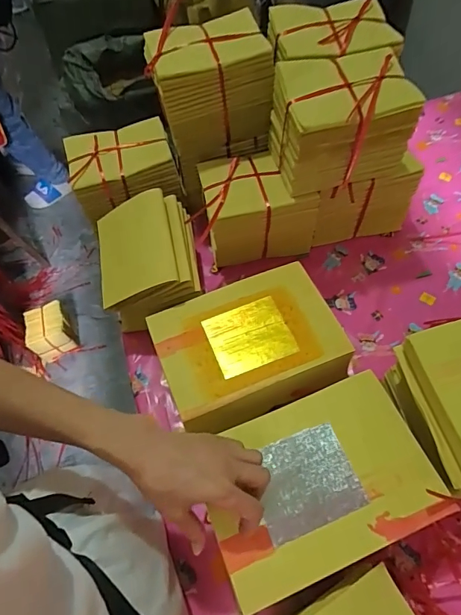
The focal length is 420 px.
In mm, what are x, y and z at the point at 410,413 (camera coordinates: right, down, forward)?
(219, 129, 515)

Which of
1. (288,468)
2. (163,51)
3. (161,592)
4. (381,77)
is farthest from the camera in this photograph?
(163,51)

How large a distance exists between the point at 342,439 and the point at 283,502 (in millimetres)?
93

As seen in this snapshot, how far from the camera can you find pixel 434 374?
43.9 cm

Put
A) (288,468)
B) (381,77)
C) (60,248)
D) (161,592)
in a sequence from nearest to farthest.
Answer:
1. (161,592)
2. (288,468)
3. (381,77)
4. (60,248)

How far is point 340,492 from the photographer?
0.429 metres

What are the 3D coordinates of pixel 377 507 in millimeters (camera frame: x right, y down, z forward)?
(147, 199, 422)

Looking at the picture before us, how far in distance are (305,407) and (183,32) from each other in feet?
1.703

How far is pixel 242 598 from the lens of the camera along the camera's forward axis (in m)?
0.381

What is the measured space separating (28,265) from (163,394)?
4.142 ft

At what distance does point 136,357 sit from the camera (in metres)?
0.623

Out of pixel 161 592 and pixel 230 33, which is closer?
pixel 161 592

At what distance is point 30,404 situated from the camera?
355 millimetres

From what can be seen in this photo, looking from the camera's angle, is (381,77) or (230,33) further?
(230,33)

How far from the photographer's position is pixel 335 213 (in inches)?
25.72

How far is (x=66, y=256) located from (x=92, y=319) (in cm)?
30.7

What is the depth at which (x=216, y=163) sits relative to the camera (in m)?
0.646

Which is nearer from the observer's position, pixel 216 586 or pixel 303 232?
pixel 216 586

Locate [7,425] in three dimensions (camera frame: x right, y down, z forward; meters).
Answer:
(-0.191, 0.101, 0.361)

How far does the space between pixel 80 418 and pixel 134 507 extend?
0.180m

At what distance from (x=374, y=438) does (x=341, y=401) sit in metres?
0.051

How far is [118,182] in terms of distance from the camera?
2.126 feet

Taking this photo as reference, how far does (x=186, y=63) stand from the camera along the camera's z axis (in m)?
0.567
